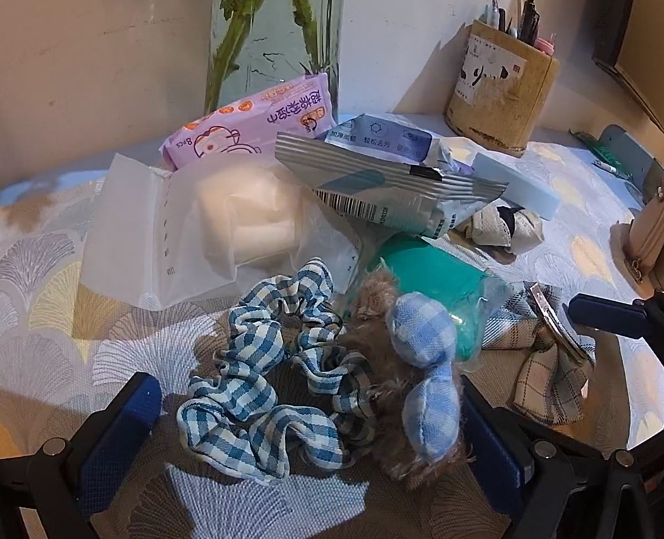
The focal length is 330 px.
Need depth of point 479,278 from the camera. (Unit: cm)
Roughly 12 centimeters.

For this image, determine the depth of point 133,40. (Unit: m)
Roughly 0.16 meters.

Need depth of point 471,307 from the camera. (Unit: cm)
Roughly 12 centimeters.

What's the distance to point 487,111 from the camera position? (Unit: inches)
Roughly 11 inches.

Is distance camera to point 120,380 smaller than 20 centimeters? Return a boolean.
True

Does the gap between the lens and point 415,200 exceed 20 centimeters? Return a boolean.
False

